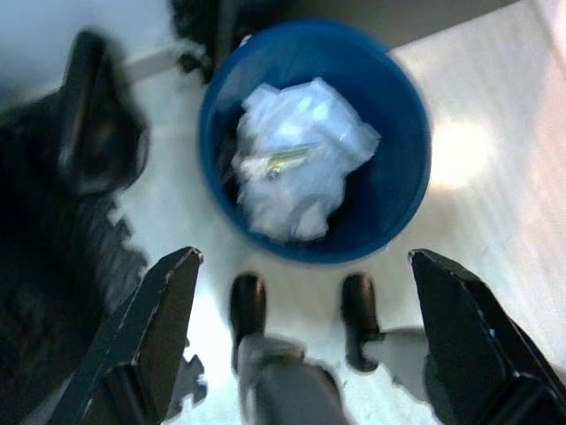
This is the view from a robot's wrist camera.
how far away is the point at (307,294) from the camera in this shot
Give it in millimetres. Depth: 671mm.
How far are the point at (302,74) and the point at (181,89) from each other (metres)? That's roughly 0.255m.
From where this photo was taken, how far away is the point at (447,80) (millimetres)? 792mm.
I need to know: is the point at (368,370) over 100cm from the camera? No.
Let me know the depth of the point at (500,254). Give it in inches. About 29.9in from the camera.
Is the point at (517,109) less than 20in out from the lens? No.
